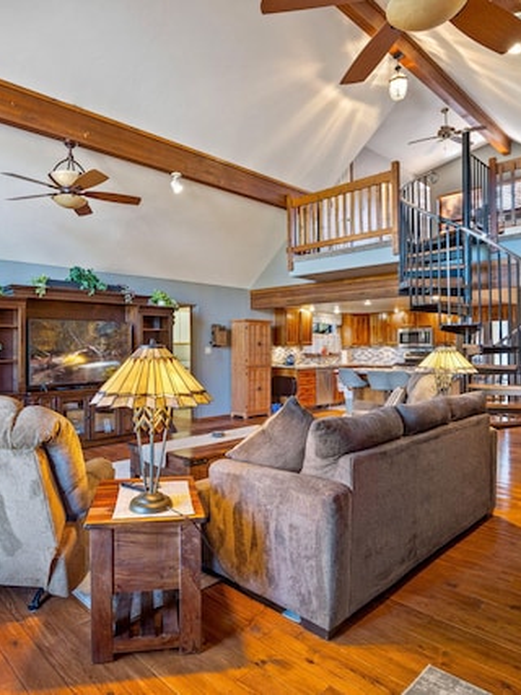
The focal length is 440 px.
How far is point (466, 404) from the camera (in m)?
2.986
